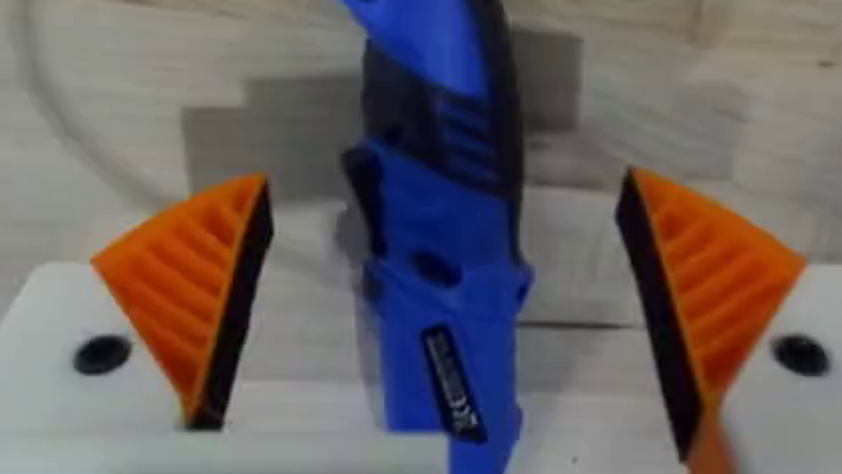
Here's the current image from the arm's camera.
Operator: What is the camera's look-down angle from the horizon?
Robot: 60°
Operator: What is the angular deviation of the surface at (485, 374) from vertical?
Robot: 68°
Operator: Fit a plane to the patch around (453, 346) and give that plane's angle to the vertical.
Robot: 84°
